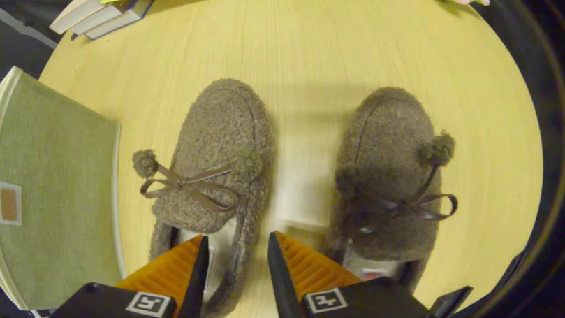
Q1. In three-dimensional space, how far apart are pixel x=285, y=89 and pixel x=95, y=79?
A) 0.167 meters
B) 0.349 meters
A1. B

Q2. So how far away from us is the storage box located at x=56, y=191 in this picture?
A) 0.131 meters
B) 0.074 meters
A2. A

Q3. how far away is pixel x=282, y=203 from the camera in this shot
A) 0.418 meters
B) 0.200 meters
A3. B

